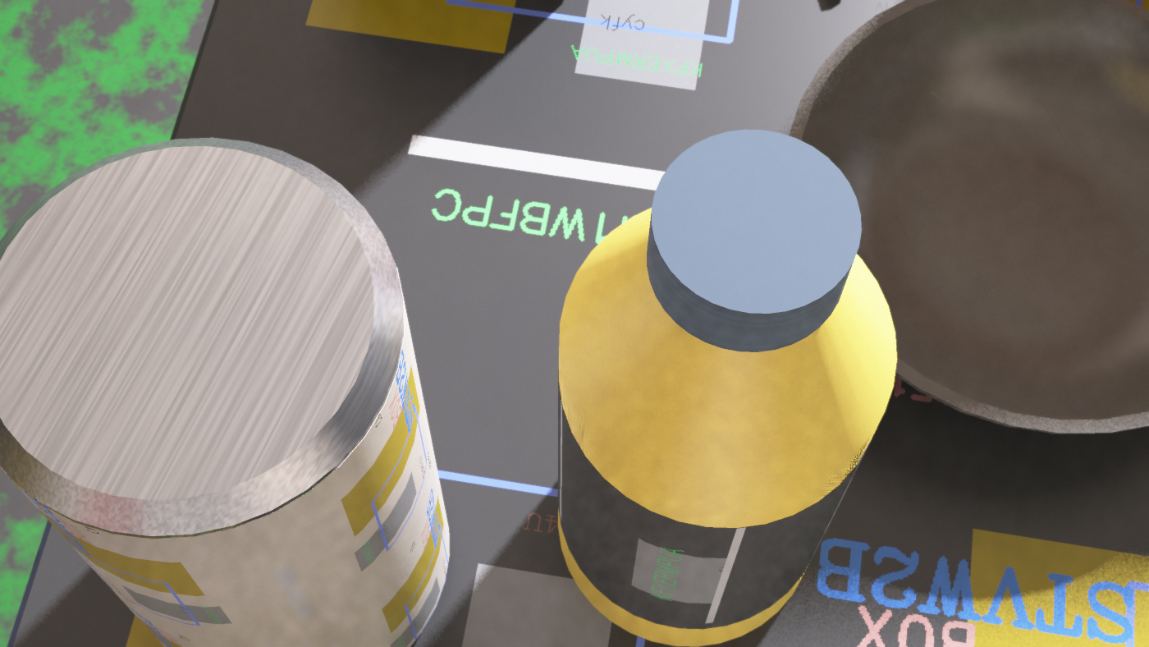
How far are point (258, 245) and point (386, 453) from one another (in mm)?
38

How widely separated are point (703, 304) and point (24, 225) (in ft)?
0.34

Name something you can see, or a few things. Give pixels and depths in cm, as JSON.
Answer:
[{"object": "bottle", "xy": [717, 389], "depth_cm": 23.8}, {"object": "can", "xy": [223, 399], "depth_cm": 22.8}]

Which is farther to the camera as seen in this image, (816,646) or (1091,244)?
(1091,244)

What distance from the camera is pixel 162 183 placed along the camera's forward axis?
0.798 feet

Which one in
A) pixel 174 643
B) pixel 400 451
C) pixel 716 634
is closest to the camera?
pixel 400 451

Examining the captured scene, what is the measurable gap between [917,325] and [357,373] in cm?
17.3

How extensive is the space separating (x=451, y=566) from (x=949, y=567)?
108 millimetres

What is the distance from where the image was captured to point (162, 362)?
9.07 inches

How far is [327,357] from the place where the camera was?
0.23 m

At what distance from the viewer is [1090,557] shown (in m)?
0.35

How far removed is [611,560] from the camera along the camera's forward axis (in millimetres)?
302

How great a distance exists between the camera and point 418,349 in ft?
1.20

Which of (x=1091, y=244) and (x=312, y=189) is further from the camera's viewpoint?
(x=1091, y=244)

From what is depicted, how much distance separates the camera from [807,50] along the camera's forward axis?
1.320 feet

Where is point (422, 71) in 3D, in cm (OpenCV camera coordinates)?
(-3.8, -6.4, 39.9)

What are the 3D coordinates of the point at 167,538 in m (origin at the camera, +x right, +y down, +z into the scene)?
(-0.058, 0.030, 0.224)

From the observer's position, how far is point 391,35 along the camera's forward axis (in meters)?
0.40
